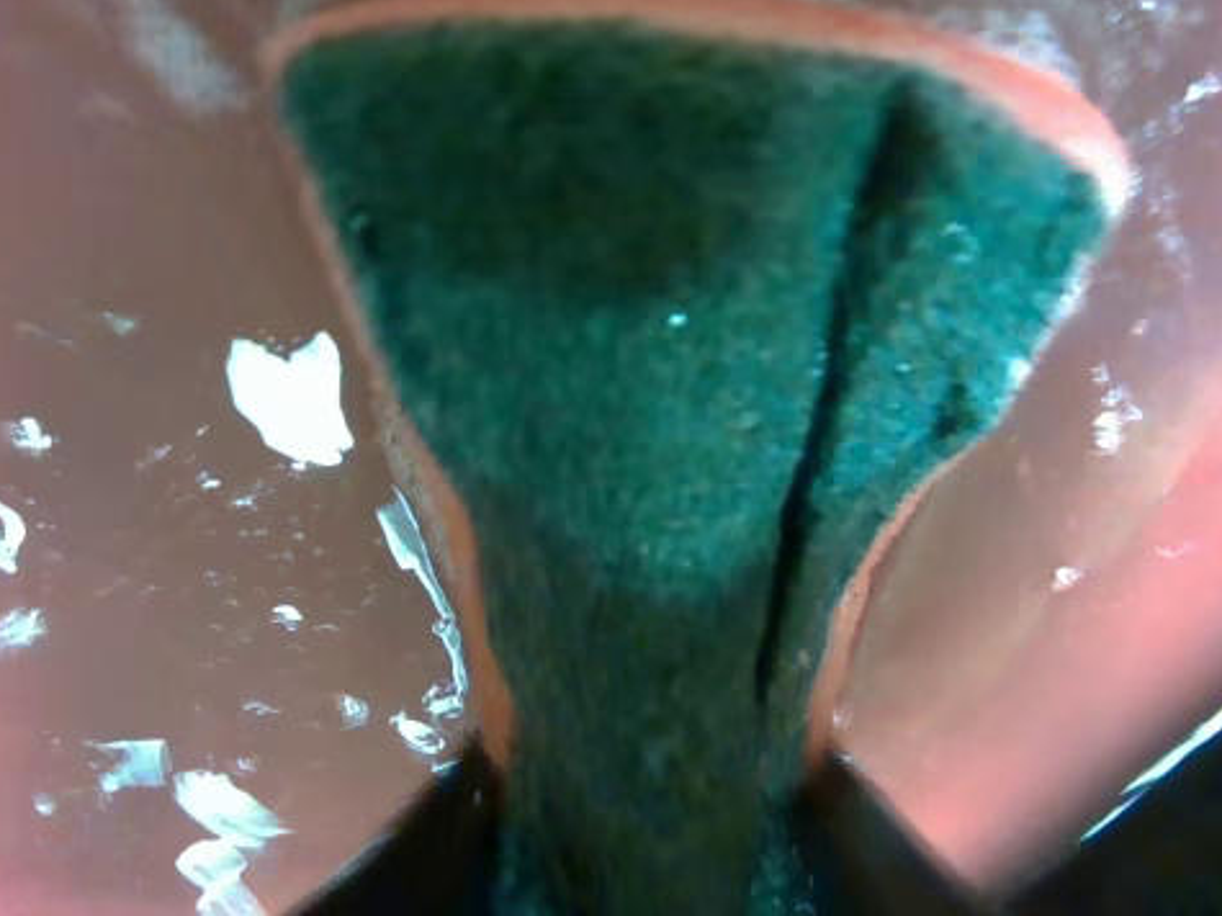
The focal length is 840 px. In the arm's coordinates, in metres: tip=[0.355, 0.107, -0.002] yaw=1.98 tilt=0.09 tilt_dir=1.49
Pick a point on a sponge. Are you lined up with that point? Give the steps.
Sponge: at (713, 248)
Going straight down, the gripper lands at: (643, 743)
Error right in the picture ≈ 0.003 m
Error up in the picture ≈ 0.060 m
Picture right, in the arm's axes = (cos(yaw), sin(yaw)) = (cos(1.98), sin(1.98)) = (-0.398, 0.917)
Picture up, in the arm's axes = (-sin(yaw), cos(yaw)) = (-0.917, -0.398)
Move = error right × picture right + error up × picture up = 0.003 × (-0.398, 0.917) + 0.060 × (-0.917, -0.398) = (-0.056, -0.021) m
New position = tip + move = (0.355, 0.107) + (-0.056, -0.021) = (0.299, 0.086) m
Distance to move = √((-0.056)² + (-0.021)²) = 0.060 m
Lined up (within 0.02 m)? 0.060 ≥ 0.02, so no
